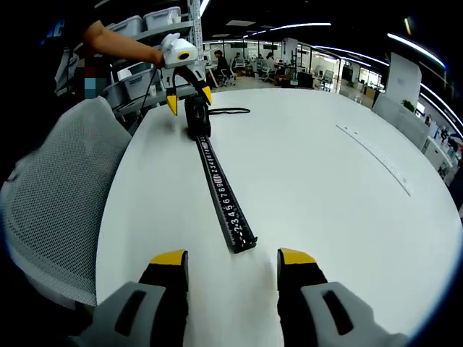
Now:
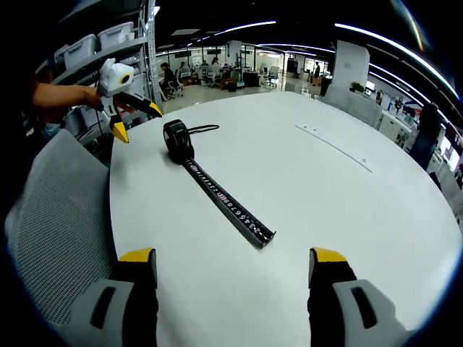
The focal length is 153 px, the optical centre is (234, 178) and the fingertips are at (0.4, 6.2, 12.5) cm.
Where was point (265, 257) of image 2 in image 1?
[237, 263]
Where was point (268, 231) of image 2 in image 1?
[250, 235]
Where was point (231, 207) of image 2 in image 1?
[221, 193]
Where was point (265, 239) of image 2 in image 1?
[242, 242]
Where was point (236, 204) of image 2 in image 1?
[229, 191]
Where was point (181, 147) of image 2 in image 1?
[197, 122]
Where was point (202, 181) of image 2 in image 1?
[206, 159]
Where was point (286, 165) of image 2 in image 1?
[310, 162]
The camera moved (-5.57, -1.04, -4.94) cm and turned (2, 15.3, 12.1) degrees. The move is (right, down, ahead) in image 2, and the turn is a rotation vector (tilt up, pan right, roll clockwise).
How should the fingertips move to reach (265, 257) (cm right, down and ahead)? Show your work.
Same point in image 1: (237, 263)
Lens distortion: large, but it mostly cancels out here
Without the rotation = (237, 263) rotated by (-2, -15.3, -12.1) degrees = (215, 273)
Disparity in x = 215 - 265 = -50 px
Pixels from centre = 215 - 234 = -19 px
Depth = (focal length · move right - pixels from centre · move ahead) / disparity = (153 · (-5.57) - (-19) · (-4.94)) / (-50) = (-852.21 - 93.86) / (-50) = -946.07 / (-50) = 18.9 cm
Right of the camera ≈ 4.2 cm
Down from the camera ≈ 10.9 cm
From the fingertips = (right, down, depth) - fingertips = (4.2, 10.9, 18.9) - (0.4, 6.2, 12.5) = (3.8, 4.7, 6.4) cm
Between the fingers? no
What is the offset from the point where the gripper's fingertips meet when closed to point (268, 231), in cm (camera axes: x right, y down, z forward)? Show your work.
Same point in image 1: (250, 235)
Lens distortion: small
Without the rotation = (250, 235) rotated by (-2, -15.3, -12.1) degrees = (222, 241)
Disparity in x = 222 - 268 = -46 px
Pixels from centre = 222 - 234 = -12 px
Depth = (focal length · move right - pixels from centre · move ahead) / disparity = (153 · (-5.57) - (-12) · (-4.94)) / (-46) = (-852.21 - 59.28) / (-46) = -911.49 / (-46) = 19.8 cm
Right of the camera ≈ 4.7 cm
Down from the camera ≈ 7.3 cm
From the fingertips = (right, down, depth) - fingertips = (4.7, 7.3, 19.8) - (0.4, 6.2, 12.5) = (4.3, 1.1, 7.3) cm
Between the fingers? no
